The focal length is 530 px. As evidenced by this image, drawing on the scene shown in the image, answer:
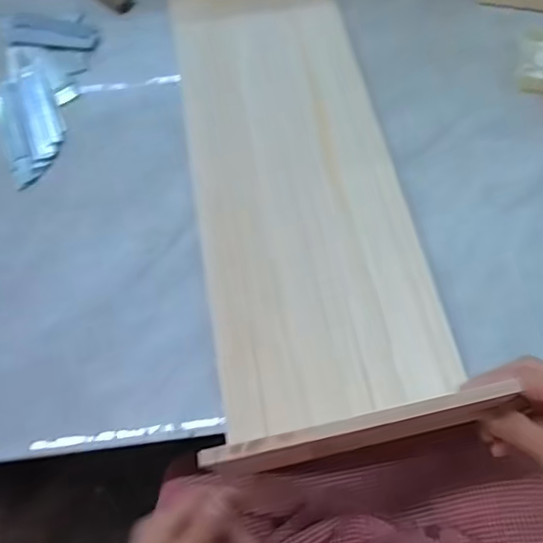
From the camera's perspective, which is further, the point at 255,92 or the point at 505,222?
the point at 255,92

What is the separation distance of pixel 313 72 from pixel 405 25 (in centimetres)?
12.5

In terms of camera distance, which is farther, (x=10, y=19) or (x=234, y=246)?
(x=10, y=19)

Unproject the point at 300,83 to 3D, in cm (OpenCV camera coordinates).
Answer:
(3.2, -20.8, 56.7)

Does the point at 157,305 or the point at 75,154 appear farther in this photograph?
the point at 75,154

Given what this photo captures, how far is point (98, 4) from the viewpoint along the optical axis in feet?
2.136

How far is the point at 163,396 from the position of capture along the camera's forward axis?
48.2cm

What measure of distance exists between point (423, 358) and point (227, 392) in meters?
0.161

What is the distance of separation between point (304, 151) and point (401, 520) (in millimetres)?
372

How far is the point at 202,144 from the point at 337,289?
0.209m

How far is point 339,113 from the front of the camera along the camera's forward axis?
54.4 cm

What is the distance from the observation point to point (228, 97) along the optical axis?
564 millimetres

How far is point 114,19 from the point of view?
0.641m

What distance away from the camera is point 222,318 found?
1.516ft

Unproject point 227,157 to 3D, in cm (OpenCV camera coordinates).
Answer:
(-4.4, -11.7, 53.4)

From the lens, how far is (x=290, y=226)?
49.6 centimetres

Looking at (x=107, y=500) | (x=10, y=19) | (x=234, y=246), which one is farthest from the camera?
(x=107, y=500)

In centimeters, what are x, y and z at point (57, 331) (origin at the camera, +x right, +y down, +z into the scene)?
(-19.5, 5.4, 50.5)

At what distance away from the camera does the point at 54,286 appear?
51.5cm

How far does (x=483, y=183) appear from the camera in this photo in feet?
1.651

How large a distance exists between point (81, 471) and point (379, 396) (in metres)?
0.943

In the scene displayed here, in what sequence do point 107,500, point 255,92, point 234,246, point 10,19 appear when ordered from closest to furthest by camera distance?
point 234,246
point 255,92
point 10,19
point 107,500

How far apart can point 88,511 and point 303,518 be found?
79.9 centimetres
